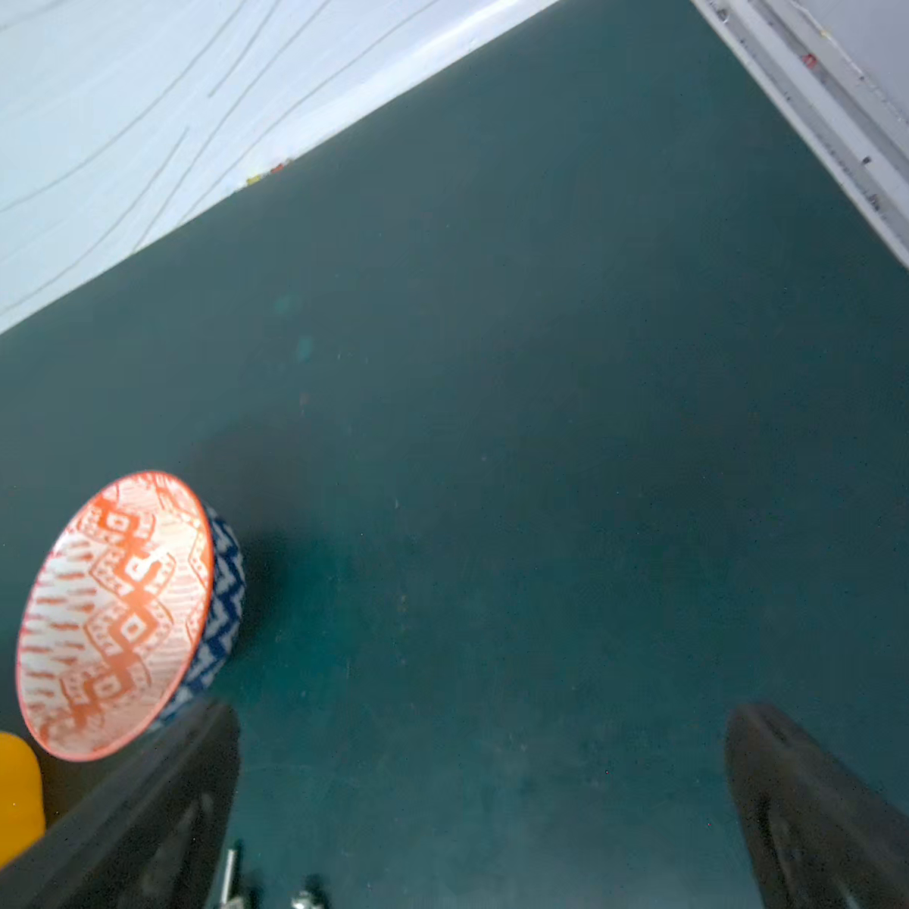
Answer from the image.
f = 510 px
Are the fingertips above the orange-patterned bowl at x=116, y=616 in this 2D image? no
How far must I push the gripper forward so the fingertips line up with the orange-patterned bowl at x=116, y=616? about 0.145 m
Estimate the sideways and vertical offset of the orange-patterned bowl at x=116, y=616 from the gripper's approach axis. left by 0.194 m, then down by 0.113 m
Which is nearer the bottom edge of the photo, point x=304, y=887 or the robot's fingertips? point x=304, y=887
